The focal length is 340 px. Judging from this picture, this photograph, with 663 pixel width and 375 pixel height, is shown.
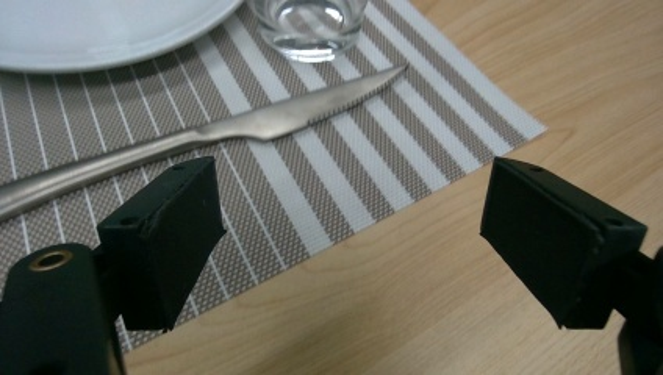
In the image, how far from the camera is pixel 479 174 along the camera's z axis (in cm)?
17.7

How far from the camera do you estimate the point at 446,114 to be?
194 millimetres

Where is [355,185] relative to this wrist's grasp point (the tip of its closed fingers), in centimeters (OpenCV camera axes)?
(0.7, 0.3, 6.0)

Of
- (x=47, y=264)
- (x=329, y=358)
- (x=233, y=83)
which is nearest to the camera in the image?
(x=47, y=264)

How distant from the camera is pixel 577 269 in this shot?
70 mm

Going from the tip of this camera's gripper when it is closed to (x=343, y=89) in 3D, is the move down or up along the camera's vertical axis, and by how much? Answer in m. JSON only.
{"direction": "up", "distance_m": 0.051}

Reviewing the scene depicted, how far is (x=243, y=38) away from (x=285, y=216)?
126mm

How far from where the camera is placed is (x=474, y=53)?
22.3cm

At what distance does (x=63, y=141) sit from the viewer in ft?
0.549

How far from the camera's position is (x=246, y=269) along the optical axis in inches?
5.68

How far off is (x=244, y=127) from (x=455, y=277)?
4.90 inches

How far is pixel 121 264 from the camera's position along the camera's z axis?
67mm

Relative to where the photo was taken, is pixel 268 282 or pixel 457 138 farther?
pixel 457 138

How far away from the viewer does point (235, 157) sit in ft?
0.558

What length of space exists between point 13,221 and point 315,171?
13.4cm

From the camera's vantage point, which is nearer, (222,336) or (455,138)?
(222,336)

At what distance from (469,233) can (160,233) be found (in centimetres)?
13.6

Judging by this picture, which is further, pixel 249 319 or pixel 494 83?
pixel 494 83

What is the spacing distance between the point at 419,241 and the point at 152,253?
11.8 cm

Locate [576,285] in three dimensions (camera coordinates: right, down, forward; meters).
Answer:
(0.051, 0.020, 0.071)

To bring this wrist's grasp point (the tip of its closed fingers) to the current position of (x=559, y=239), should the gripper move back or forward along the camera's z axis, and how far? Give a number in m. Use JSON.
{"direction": "back", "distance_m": 0.033}

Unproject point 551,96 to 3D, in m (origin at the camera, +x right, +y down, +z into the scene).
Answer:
(0.136, -0.057, 0.209)

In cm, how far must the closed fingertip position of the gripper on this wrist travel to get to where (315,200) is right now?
5.7

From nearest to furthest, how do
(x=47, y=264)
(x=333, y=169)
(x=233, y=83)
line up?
(x=47, y=264)
(x=333, y=169)
(x=233, y=83)

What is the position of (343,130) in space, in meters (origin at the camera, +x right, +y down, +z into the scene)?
(0.006, -0.031, 0.183)

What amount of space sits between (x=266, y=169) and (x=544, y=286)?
126 mm

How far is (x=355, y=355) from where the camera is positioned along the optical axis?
0.132 meters
